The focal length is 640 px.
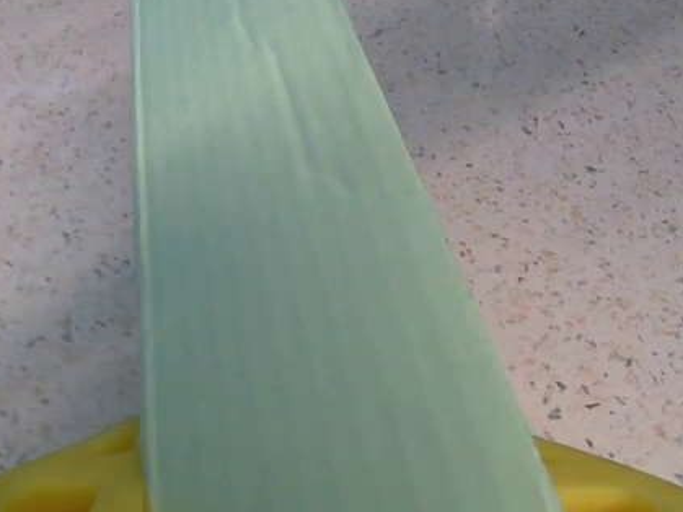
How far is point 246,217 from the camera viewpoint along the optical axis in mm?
83

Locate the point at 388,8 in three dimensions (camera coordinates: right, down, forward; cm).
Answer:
(2.5, -13.2, 33.3)

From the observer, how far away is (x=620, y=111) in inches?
11.03

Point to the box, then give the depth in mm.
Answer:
[292, 276], 76 mm

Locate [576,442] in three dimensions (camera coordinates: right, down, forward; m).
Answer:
(0.067, 0.053, 0.186)

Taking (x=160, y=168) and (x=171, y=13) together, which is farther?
(x=171, y=13)

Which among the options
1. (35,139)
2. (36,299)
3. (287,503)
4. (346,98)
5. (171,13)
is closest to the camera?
(287,503)

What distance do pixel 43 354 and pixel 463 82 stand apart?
21.0 cm

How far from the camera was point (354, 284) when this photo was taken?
0.073 meters

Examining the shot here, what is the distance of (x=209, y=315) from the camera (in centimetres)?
7.7

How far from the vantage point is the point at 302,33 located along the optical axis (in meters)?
0.099

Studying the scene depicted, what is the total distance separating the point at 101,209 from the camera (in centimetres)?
24.1

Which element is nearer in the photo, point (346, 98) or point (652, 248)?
point (346, 98)

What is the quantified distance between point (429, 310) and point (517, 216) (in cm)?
18.2

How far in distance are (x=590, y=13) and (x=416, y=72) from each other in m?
0.110

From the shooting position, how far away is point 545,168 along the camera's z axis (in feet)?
0.843

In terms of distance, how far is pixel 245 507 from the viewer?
2.48 inches

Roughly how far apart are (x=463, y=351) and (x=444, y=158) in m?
0.203
